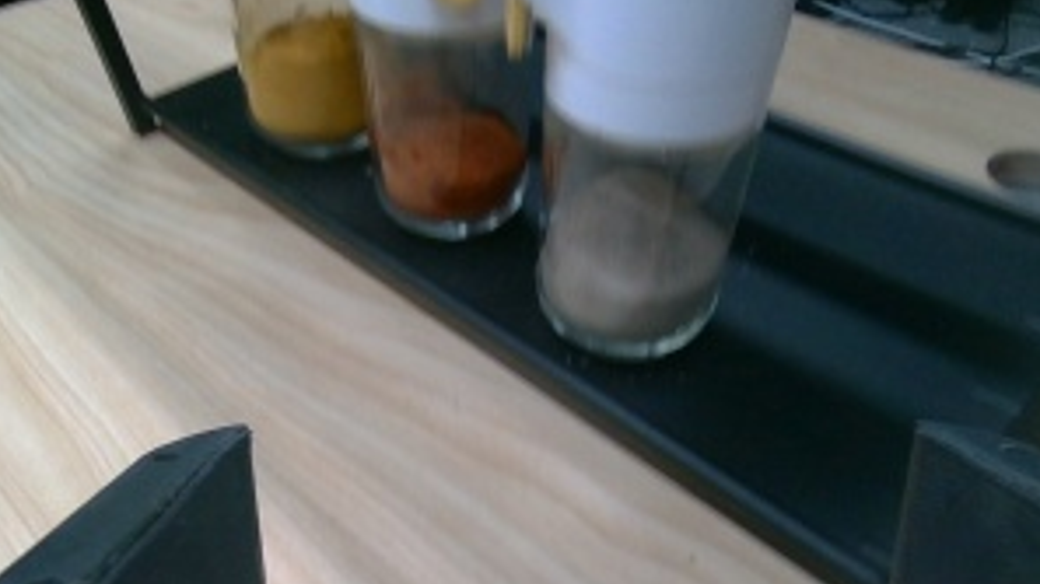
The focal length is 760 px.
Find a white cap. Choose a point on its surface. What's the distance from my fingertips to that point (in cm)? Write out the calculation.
Where the fingertips would meet: at (566, 449), depth ≈ 11.2 cm
White cap: at (663, 50), depth ≈ 17.3 cm
Forward = object depth - fingertip depth = 17.3 - 11.2 = 6.1 cm
Right of the fingertips ≈ 2.7 cm
Down from the fingertips ≈ -8.8 cm
Total distance = sqrt(forward^2 + right^2 + down^2) = sqrt(6.1^2 + 2.7^2 + (-8.8)^2) = 11.0 cm
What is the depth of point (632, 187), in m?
0.202
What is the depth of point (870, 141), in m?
0.370
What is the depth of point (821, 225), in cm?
30.1
